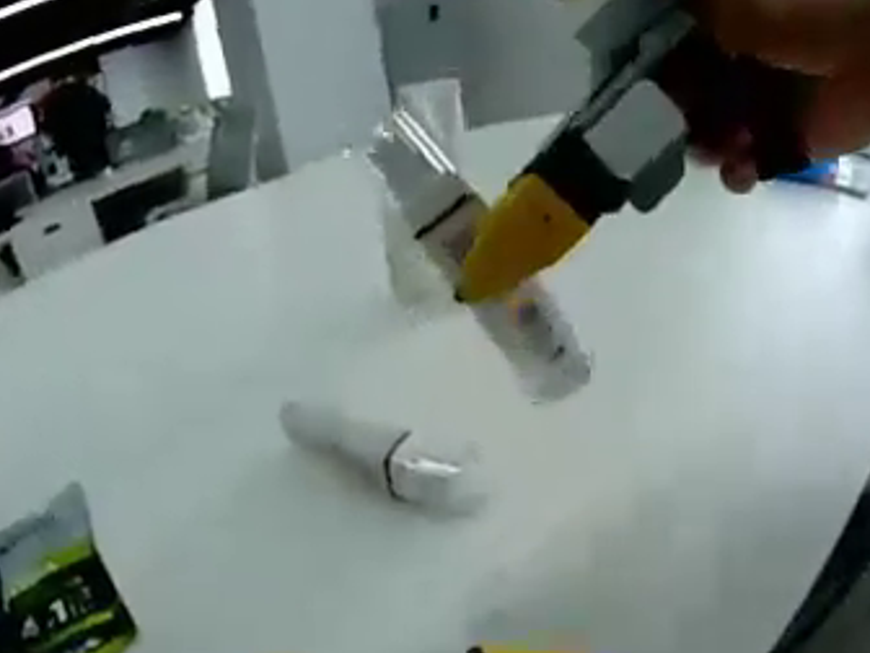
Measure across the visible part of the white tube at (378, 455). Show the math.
Real size ≈ 12.1 cm
Endpoints: (284, 424), (480, 490)
Size in the image = sqrt((480 - 284)^2 + (490 - 424)^2) = 207 px
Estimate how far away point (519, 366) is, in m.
0.197
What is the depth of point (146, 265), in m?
0.771
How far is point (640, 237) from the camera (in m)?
0.552
